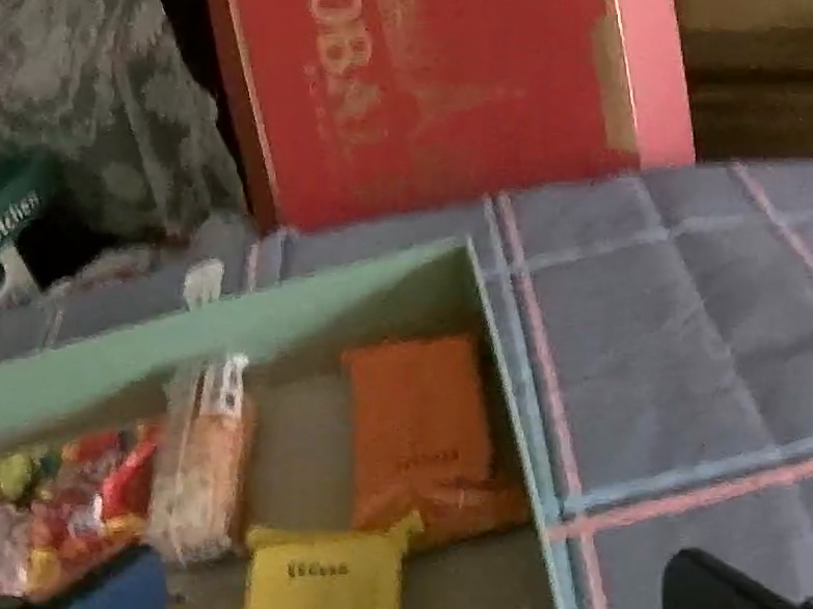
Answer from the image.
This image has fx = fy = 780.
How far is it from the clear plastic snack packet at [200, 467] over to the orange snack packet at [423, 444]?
0.094 meters or so.
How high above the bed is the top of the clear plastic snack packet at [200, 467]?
It reaches 0.034 meters.
